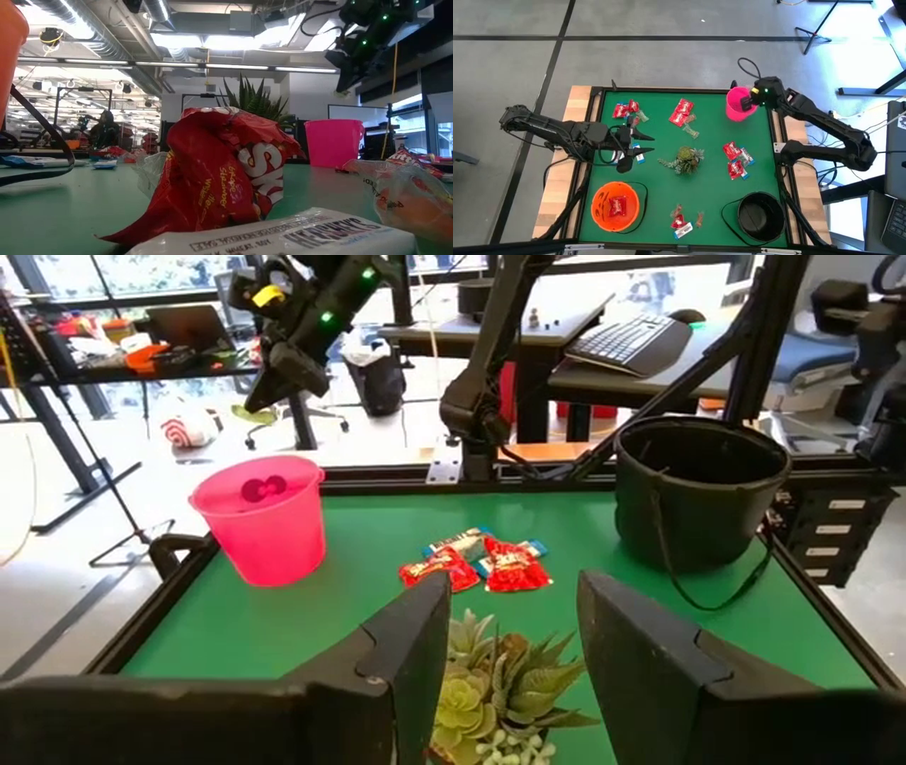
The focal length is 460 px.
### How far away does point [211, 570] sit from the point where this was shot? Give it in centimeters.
Around 59.5 centimetres.

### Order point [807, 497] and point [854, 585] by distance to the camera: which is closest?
Point [807, 497].

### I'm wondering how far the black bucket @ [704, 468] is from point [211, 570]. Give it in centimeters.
Around 64.9 centimetres.

